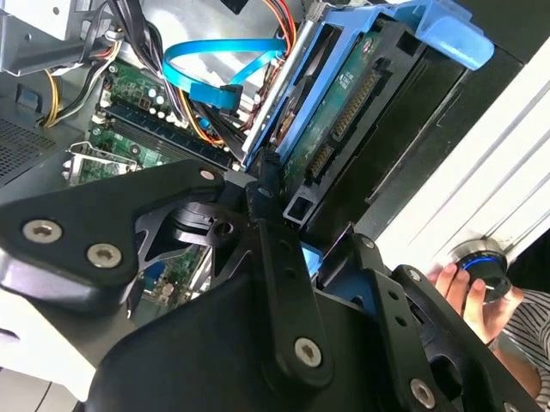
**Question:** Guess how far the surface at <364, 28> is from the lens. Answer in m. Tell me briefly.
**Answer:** Roughly 0.114 m from the viewpoint.

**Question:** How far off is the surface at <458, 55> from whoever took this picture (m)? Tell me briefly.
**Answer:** Around 0.094 m.

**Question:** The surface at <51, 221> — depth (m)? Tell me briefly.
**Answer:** Its depth is about 0.067 m.

